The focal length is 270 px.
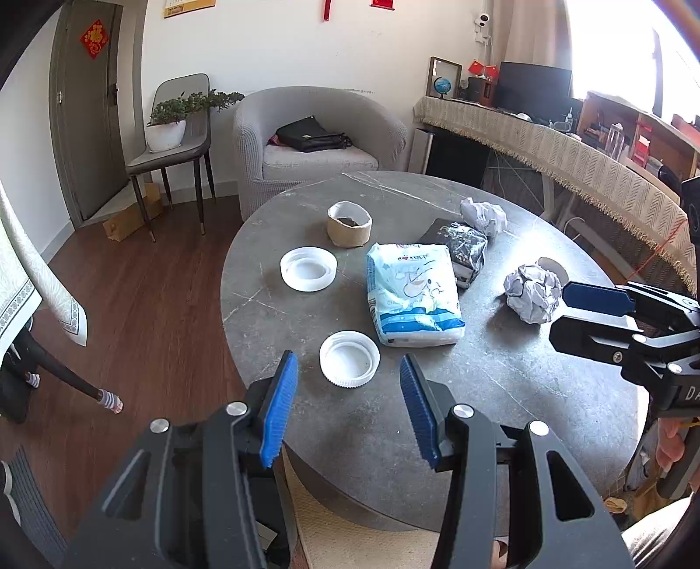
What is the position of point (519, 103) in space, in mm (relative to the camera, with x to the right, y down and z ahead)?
(1014, -1096, 1050)

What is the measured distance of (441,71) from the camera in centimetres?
122.4

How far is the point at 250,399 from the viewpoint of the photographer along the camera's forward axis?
85 millimetres

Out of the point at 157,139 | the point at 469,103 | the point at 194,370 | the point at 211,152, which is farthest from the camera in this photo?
the point at 211,152

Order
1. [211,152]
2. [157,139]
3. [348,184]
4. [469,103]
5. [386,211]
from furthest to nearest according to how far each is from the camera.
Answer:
1. [211,152]
2. [469,103]
3. [157,139]
4. [348,184]
5. [386,211]

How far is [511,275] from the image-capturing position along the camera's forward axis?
183 mm

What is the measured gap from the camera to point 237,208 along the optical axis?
140.1 centimetres

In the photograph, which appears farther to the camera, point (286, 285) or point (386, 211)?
point (386, 211)

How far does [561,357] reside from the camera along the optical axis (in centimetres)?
15.3

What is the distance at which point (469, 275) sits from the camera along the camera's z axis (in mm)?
191

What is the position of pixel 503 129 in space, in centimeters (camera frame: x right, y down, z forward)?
(67.1, -69.0, 85.7)

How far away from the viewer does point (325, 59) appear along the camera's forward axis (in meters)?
1.102

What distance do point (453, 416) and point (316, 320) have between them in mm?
110

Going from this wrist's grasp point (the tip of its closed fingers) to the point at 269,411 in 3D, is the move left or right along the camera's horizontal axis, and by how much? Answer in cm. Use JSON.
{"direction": "left", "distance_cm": 2.4}

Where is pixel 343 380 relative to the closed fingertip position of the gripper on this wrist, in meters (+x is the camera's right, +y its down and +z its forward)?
(-0.002, 0.012, 0.004)

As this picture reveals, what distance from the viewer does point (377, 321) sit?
0.500ft

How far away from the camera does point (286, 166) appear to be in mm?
937

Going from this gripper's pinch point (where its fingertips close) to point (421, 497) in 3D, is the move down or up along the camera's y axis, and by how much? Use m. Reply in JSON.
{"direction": "down", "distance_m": 0.059}

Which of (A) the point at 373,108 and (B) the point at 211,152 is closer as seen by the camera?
(A) the point at 373,108

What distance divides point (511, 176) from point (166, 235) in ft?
6.636

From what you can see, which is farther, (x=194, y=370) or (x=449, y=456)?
(x=194, y=370)

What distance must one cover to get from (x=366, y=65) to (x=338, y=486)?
1773 millimetres

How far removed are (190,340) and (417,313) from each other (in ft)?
2.629

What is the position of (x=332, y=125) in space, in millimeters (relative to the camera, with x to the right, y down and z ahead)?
(-77, -854, 1213)

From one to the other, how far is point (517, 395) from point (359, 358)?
0.102 m

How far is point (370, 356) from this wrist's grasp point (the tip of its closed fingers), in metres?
0.021

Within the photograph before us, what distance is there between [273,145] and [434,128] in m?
0.946
